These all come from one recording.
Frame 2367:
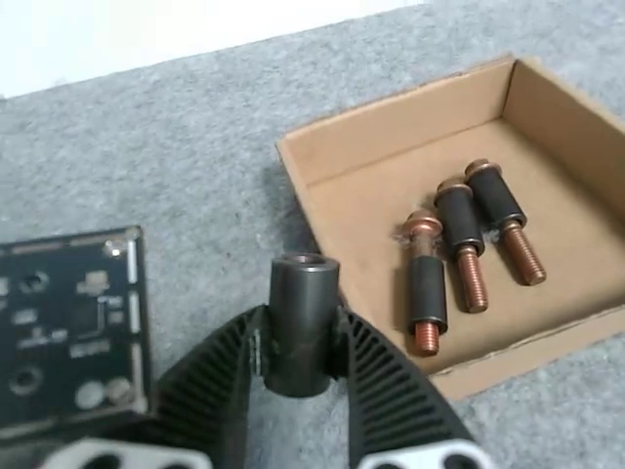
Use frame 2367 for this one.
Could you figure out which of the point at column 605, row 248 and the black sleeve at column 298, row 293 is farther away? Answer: Between the point at column 605, row 248 and the black sleeve at column 298, row 293, the greater distance from the camera belongs to the point at column 605, row 248.
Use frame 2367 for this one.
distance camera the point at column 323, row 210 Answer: The depth of the point at column 323, row 210 is 0.249 m.
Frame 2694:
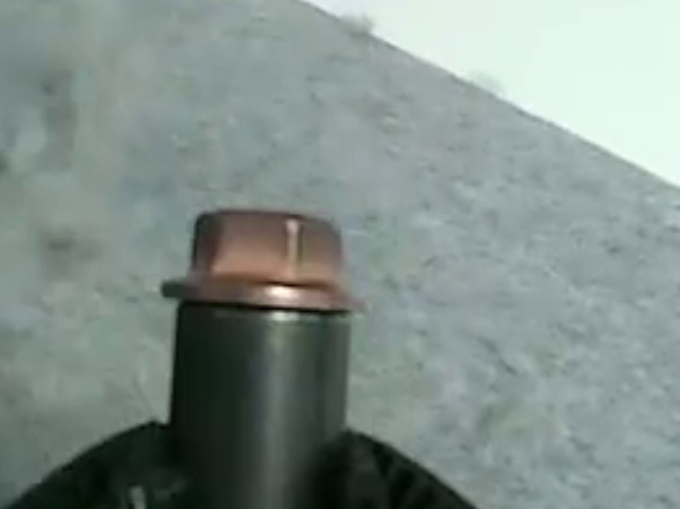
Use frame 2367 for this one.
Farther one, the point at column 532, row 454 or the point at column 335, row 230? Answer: Between the point at column 532, row 454 and the point at column 335, row 230, the more distant from the lens is the point at column 335, row 230.
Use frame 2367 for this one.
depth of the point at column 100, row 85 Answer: The distance from the camera to the point at column 100, row 85 is 0.395 m.
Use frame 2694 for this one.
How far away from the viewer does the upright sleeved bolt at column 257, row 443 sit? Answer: The z-distance from the camera to the upright sleeved bolt at column 257, row 443 is 0.120 m.
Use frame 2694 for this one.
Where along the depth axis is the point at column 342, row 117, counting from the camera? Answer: Measured from the camera, the point at column 342, row 117 is 0.441 m away.
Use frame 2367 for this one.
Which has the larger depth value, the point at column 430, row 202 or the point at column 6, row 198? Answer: Of the two, the point at column 430, row 202 and the point at column 6, row 198, the farther is the point at column 6, row 198.
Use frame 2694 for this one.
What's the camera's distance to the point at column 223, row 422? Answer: The camera is separated from the point at column 223, row 422 by 0.120 m.
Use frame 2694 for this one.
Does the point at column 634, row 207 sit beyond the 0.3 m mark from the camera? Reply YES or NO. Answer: YES
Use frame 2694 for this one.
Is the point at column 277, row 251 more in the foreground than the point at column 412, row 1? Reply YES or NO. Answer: YES
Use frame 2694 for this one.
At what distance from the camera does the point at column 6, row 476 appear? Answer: The distance between the lens and the point at column 6, row 476 is 0.258 m.
